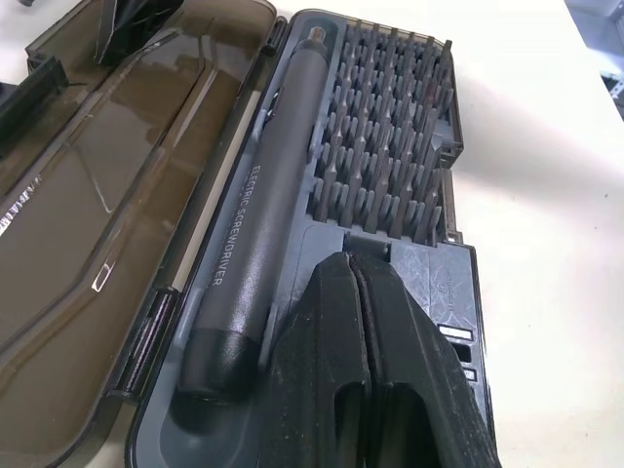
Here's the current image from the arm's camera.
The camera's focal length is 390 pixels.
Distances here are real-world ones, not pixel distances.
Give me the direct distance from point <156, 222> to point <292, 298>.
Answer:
Around 51 millimetres, point to point.
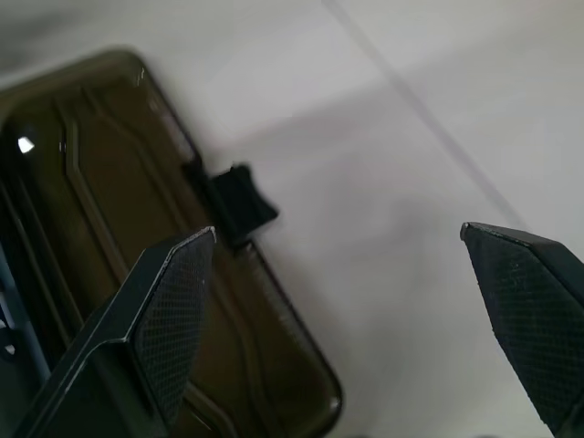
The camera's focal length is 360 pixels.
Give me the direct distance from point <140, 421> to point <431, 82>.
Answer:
Around 233 millimetres, point to point.
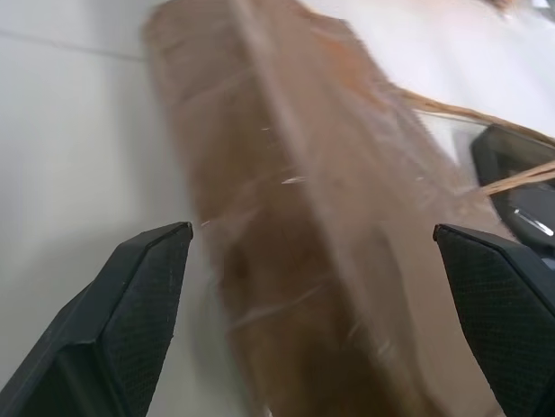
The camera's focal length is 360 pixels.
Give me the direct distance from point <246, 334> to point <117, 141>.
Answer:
Around 92 millimetres, point to point.
